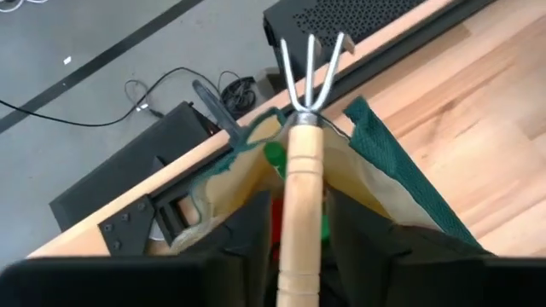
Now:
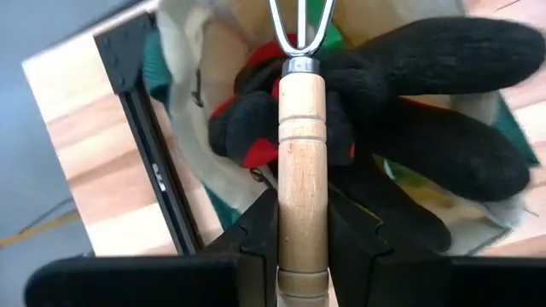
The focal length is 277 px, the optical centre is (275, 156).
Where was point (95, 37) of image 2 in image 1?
[99, 224]
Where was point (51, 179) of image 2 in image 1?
out of view
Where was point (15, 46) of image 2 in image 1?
[15, 197]
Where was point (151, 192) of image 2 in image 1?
out of view
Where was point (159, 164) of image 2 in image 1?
out of view
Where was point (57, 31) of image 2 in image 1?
[56, 175]
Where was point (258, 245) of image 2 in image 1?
on the gripper
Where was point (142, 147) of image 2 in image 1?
out of view
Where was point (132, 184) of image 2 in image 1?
out of view
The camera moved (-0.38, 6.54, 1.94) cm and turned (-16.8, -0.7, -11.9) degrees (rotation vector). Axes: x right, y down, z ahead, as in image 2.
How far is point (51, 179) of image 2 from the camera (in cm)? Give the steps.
In image 1: out of view, so can't triangulate
Estimated depth ≈ 129.9 cm
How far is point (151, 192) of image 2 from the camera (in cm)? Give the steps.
In image 1: out of view, so can't triangulate
Estimated depth ≈ 29.5 cm
